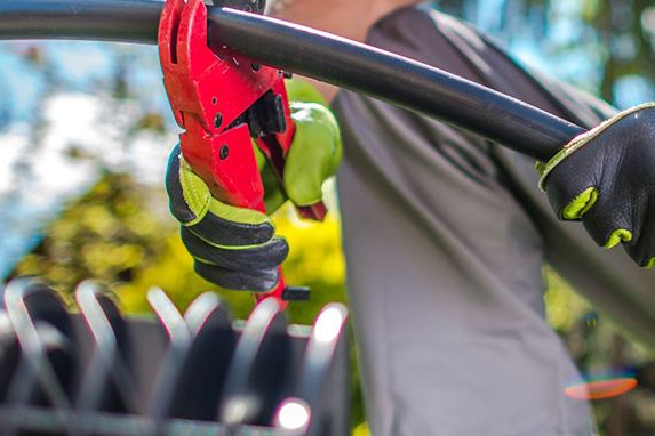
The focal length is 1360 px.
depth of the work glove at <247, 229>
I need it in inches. Around 35.5 inches.
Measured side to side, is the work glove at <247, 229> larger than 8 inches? no
